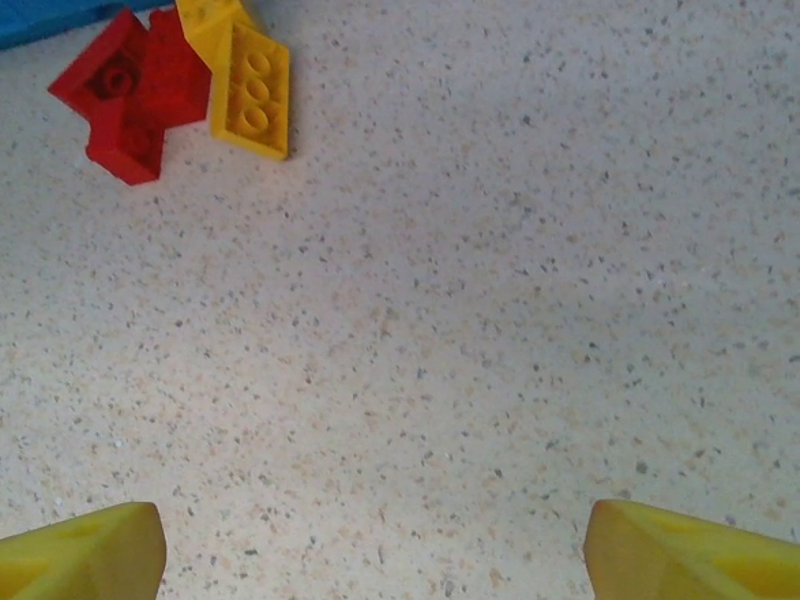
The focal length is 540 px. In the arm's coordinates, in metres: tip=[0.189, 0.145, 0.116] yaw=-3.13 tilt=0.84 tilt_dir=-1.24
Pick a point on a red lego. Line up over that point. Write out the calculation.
Red lego: pixel (126, 142)
Going straight down, the gripper lands at: (472, 520)
Gap right in the picture: about -0.155 m
Gap up in the picture: about 0.180 m
Picture right, in the arm's axes = (cos(yaw), sin(yaw)) = (cos(-3.13), sin(-3.13)) = (-1.000, -0.012)
Picture up, in the arm's axes = (-sin(yaw), cos(yaw)) = (0.012, -1.000)
Move = gap right * picture right + gap up * picture up = -0.155 * (-1.000, -0.012) + 0.180 * (0.012, -1.000) = (0.157, -0.178) m
Goal = tip + move = (0.189, 0.145) + (0.157, -0.178) = (0.346, -0.033) m
Distance to move = sqrt(0.157^2 + (-0.178)^2) = 0.237 m
Lined up before moving (within 0.02 m)? 0.237 >= 0.02, so no
